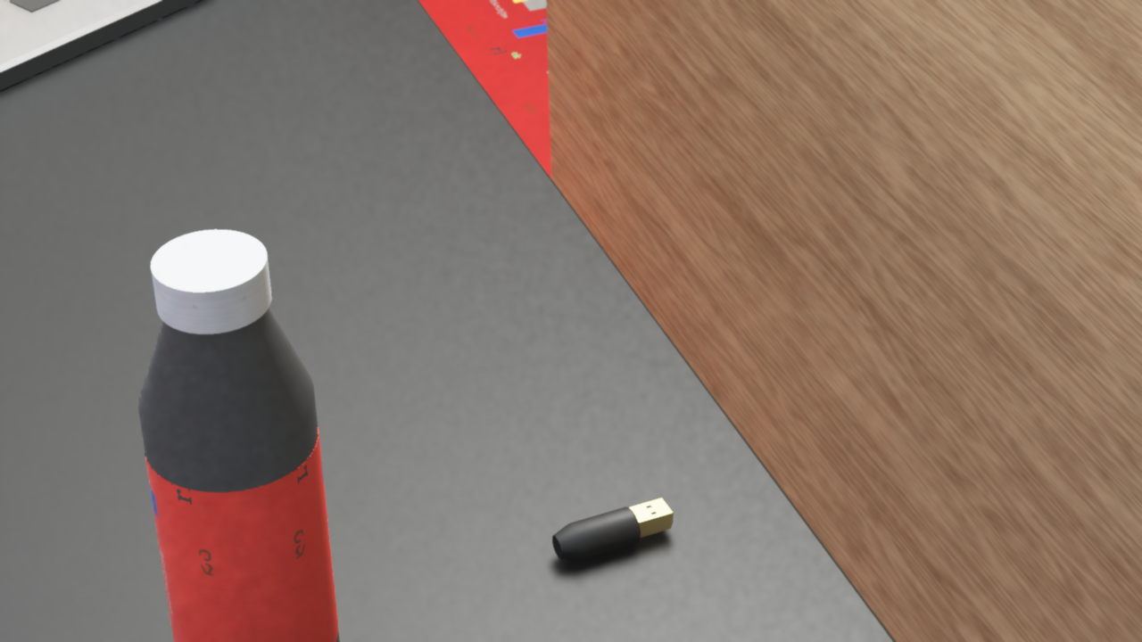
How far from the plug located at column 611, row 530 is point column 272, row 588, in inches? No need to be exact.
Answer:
5in
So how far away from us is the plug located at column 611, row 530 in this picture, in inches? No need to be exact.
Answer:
29in
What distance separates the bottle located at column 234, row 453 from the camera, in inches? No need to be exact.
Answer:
24in
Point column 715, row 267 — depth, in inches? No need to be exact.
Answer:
57in
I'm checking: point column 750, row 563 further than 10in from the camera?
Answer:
yes
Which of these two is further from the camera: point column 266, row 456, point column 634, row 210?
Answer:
point column 634, row 210
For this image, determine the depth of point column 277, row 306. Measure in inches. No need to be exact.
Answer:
34in
